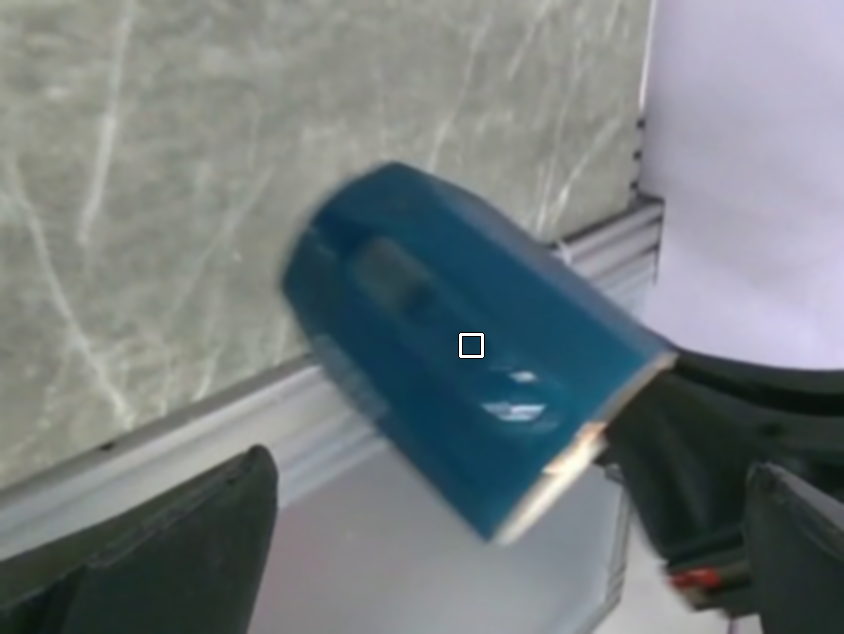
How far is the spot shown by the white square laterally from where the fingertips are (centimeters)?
Left: 1.4 centimetres.

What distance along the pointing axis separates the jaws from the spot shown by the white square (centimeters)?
Approx. 6.9 centimetres.

